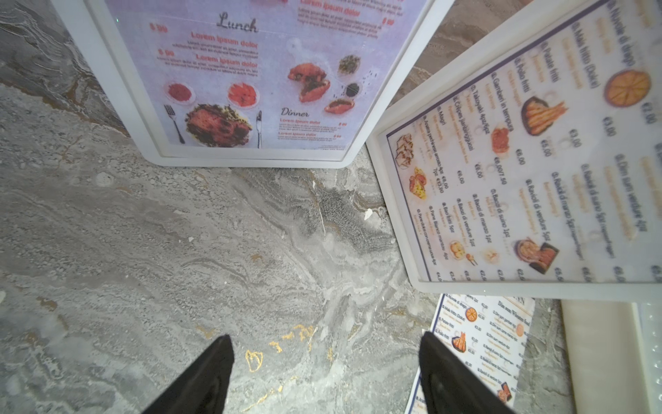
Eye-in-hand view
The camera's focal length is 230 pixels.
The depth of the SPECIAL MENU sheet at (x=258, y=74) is 12.7 centimetres.
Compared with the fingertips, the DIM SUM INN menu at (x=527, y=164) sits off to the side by 13.0 centimetres to the right.
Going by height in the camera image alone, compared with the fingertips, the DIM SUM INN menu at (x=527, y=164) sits higher.
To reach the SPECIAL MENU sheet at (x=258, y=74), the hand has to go left.
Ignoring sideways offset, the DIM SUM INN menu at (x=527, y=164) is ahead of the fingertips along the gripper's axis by 8.3 centimetres.
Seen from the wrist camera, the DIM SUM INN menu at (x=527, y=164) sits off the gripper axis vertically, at 4.6 centimetres up.
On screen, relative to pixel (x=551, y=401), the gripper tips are higher.
